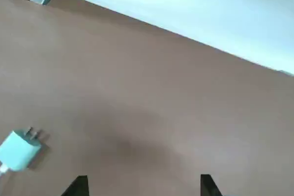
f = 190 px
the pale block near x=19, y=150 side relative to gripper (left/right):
left
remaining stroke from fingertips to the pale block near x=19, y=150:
4.6 inches
